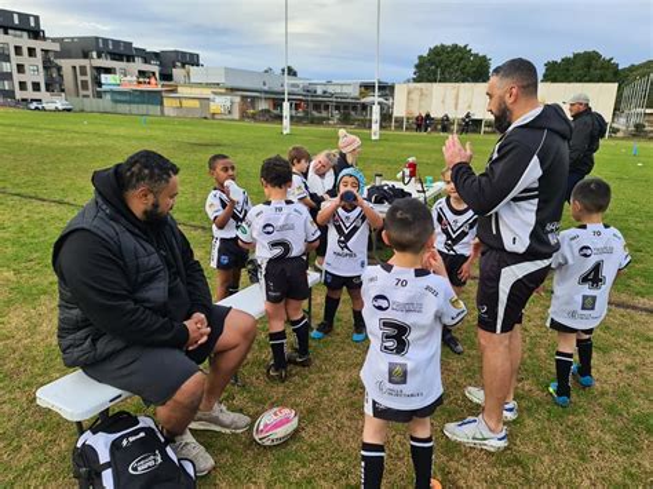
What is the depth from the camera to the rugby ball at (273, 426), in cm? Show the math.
Edge pixels: (253, 425), (298, 425)
Actual span parallel to the image plane ≈ 29.7 cm
Apparent span = 298 - 253 = 45 px
Focal length ≈ 450 px
Depth = focal length × actual span / apparent span = 450 × 29.7 / 45 = 297.0 cm
